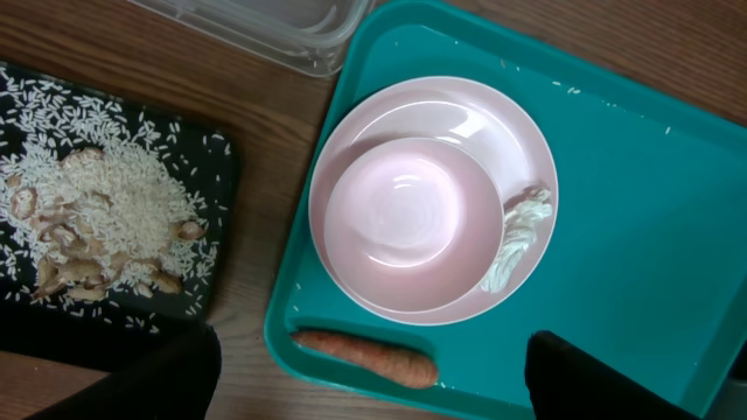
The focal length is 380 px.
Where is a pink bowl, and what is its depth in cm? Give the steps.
Position in the image: (413, 217)
Opposite edges: (325, 225), (502, 225)
Span in the image = 502 - 325 = 177 px
Real span ≈ 12.4 cm
Distance from the camera = focal length * real span / span in the image = 380 * 12.4 / 177 = 26.6 cm
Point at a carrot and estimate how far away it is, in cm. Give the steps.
Position in the image: (398, 363)
Opposite edges: (312, 330), (436, 379)
Span in the image = sqrt((436 - 312)^2 + (379 - 330)^2) = 133 px
Real span ≈ 10.9 cm
Distance from the camera = focal length * real span / span in the image = 380 * 10.9 / 133 = 31.1 cm
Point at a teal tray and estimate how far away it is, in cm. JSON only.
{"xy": [634, 289], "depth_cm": 33.2}
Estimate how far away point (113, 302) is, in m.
0.29
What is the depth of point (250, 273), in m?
0.30
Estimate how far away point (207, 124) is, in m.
0.27
